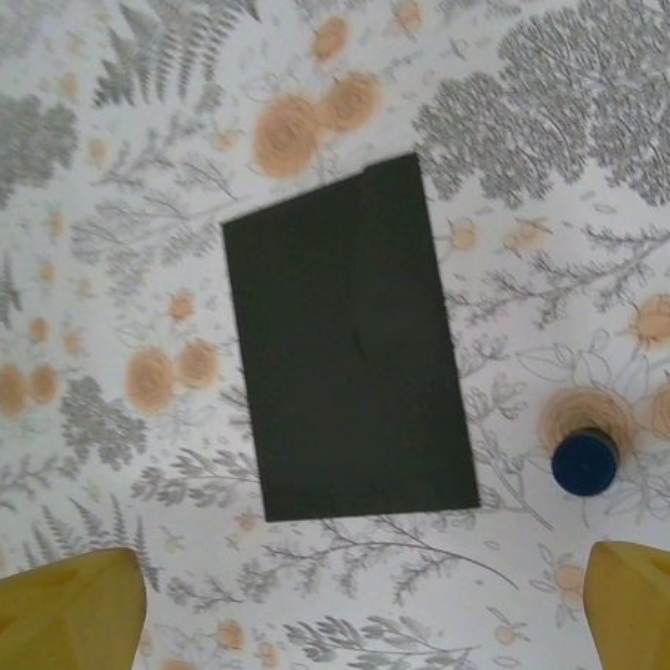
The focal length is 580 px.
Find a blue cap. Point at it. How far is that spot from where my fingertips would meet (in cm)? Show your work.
Where the fingertips would meet: at (365, 574), depth: about 9.3 cm
Blue cap: at (584, 462), depth: about 22.9 cm
Forward = object depth - fingertip depth = 22.9 - 9.3 = 13.6 cm
Right of the fingertips: about 8.9 cm
Down from the fingertips: about 0.7 cm
Distance = sqrt(forward^2 + right^2 + down^2) = sqrt(13.6^2 + 8.9^2 + 0.7^2) = 16.3 cm
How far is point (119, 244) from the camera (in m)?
0.380
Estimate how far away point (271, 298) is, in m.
0.324
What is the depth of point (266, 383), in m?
0.325
